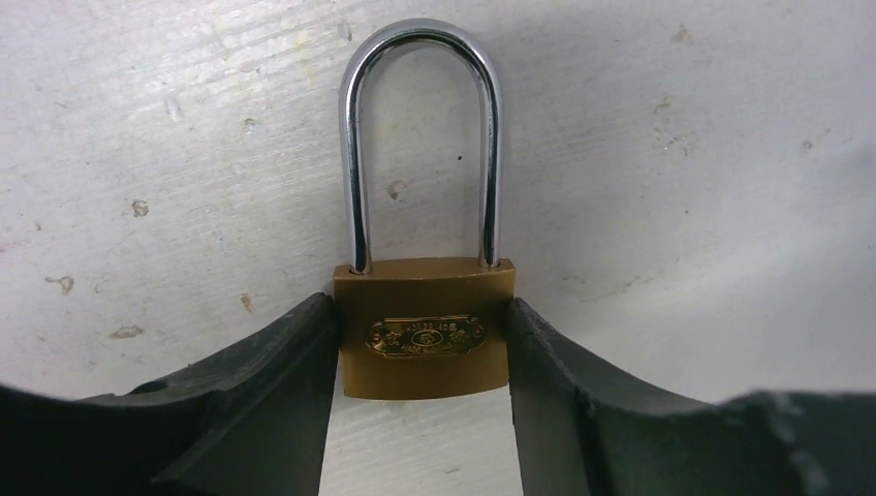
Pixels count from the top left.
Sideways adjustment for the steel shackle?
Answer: About 0.4 cm to the right.
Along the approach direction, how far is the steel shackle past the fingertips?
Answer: Estimated 4.3 cm.
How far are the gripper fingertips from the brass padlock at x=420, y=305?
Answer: The gap is 1.1 cm.
